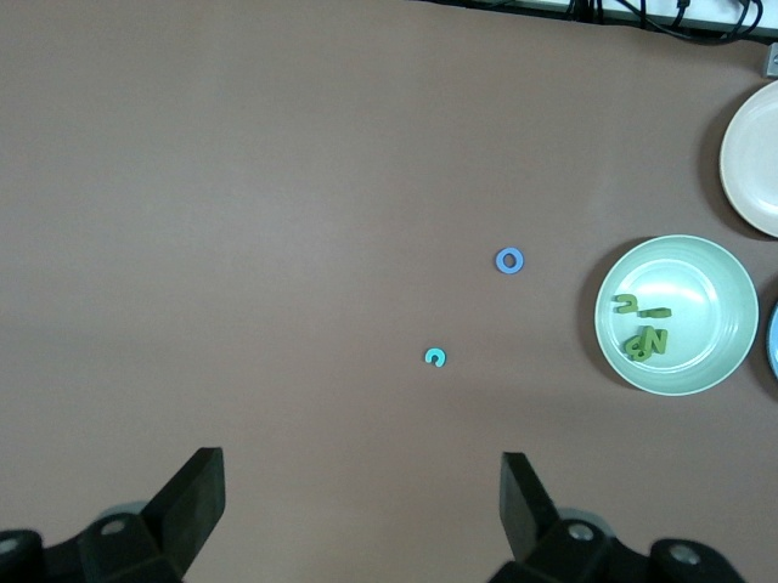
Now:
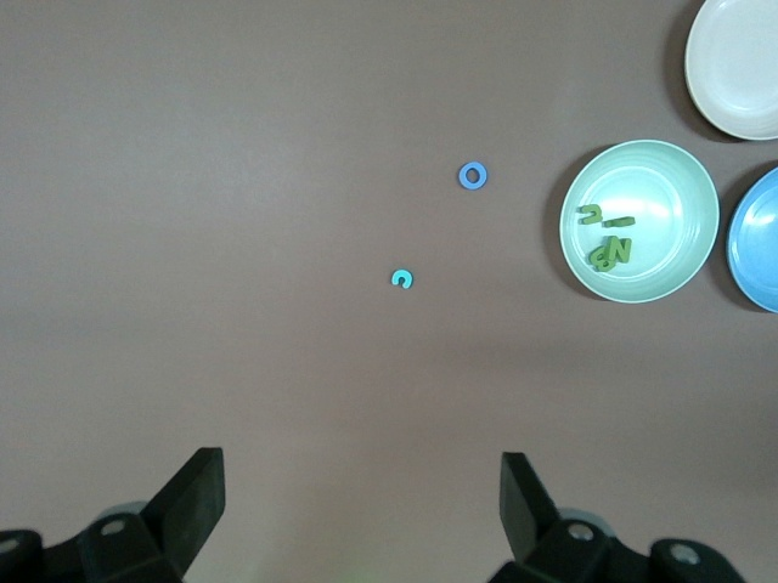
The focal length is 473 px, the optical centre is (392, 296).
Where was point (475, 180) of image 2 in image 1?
[512, 265]
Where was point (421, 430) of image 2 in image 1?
[445, 513]
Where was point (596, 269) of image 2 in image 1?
[631, 358]
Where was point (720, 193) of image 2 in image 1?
[758, 290]
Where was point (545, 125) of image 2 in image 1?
[581, 216]
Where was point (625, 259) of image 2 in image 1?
[661, 350]
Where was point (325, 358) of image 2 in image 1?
[353, 432]
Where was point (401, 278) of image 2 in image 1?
[434, 356]
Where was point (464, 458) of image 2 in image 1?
[489, 547]
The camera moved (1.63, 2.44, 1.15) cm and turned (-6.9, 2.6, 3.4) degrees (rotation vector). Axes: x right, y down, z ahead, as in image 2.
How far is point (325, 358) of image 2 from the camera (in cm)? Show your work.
Match in image 1: (353, 432)
Lens distortion: small
Corrected for the turn = (353, 432) rotated by (6.9, -2.6, -3.4) degrees = (339, 375)
Disparity in y = 375 - 358 = 17 px
Pixels from centre = 375 - 296 = 79 px
Depth = (focal length * move down - pixels from centre * move ahead) / disparity = (473 * 2.44 - 79 * 1.15) / 17 = (1154.12 - 90.85) / 17 = 1063.27 / 17 = 62.5 cm
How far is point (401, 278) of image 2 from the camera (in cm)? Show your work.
Match in image 1: (434, 356)
Lens distortion: small
Corrected for the turn = (434, 356) rotated by (6.9, -2.6, -3.4) degrees = (414, 297)
Disparity in y = 297 - 278 = 19 px
Pixels from centre = 297 - 296 = 1 px
Depth = (focal length * move down - pixels from centre * move ahead) / disparity = (473 * 2.44 - 1 * 1.15) / 19 = (1154.12 - 1.15) / 19 = 1152.97 / 19 = 60.7 cm
